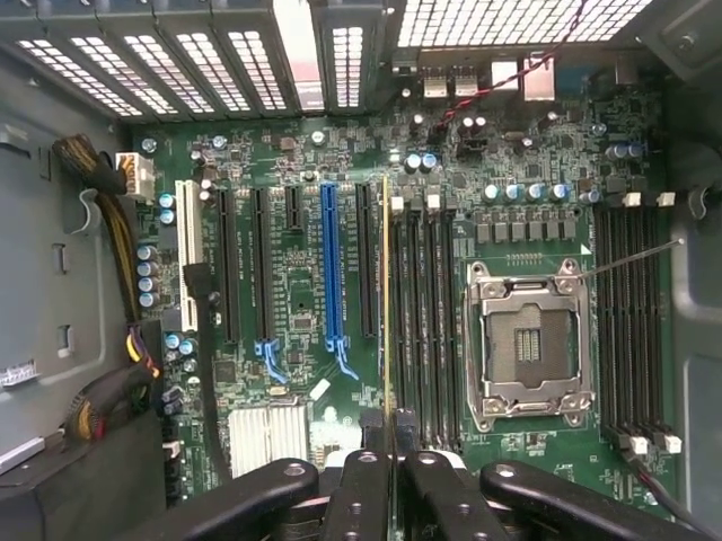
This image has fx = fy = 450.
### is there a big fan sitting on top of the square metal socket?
no, it's uncovered

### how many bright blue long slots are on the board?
there is one bright blue long slot.

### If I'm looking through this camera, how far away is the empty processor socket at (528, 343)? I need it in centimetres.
26.8 cm

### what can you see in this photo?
a green motherboard, slots, a metal socket, cables, a metal case and a black gripper

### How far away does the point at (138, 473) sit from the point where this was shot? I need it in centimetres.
21.6 cm

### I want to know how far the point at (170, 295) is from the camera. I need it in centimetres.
26.6 cm

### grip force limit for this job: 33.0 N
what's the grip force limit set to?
33.0 N

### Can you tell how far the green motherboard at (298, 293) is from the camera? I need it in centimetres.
26.8 cm

